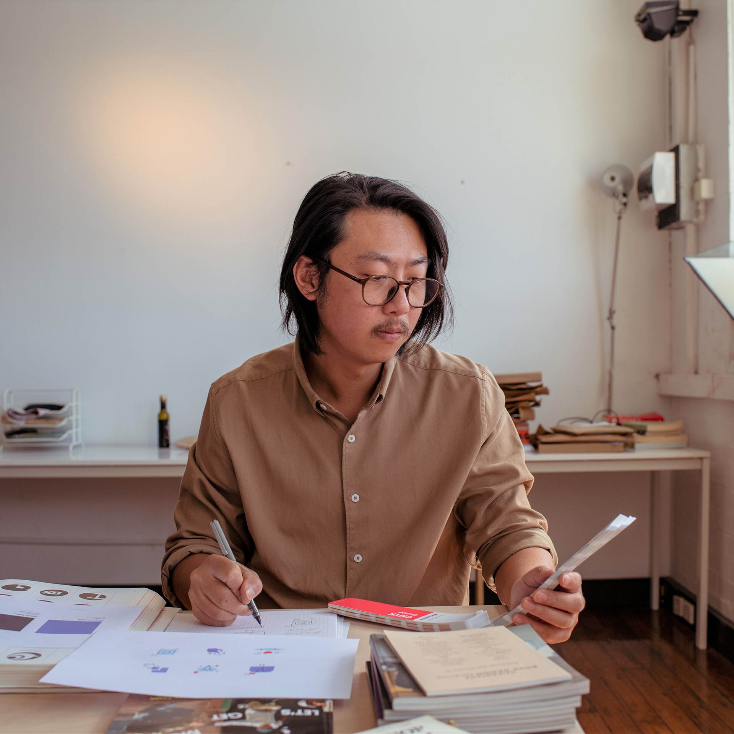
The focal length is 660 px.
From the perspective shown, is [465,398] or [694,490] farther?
[694,490]

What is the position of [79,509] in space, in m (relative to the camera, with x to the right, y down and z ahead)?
(-1.33, 0.66, 3.04)

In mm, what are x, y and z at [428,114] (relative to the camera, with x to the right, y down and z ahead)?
(278, -1147, 2979)

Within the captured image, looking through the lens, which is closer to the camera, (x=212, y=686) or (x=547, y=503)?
(x=212, y=686)

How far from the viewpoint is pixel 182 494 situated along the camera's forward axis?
1.29m

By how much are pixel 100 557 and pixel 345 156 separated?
2172mm

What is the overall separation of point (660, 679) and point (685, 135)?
2178 mm

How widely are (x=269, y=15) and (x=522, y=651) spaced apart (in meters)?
3.00

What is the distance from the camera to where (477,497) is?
127 centimetres

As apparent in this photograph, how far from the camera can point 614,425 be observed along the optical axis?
103 inches

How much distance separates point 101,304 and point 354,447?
2136mm

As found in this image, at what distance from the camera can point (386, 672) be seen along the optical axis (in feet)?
2.18

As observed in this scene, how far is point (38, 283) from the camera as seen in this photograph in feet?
9.73

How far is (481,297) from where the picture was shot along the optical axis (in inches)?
118

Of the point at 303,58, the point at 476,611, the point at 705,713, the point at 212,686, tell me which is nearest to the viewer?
the point at 212,686

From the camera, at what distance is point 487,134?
298 cm

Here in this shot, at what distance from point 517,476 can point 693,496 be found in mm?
1950

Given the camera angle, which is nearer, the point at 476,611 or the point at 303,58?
the point at 476,611

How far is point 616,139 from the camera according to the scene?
2.98 m

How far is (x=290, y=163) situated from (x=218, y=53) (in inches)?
23.1

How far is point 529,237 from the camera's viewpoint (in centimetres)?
299

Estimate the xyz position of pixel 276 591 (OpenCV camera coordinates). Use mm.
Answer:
(-171, 423, 1239)

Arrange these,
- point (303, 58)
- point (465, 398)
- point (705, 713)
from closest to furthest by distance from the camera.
point (465, 398) → point (705, 713) → point (303, 58)
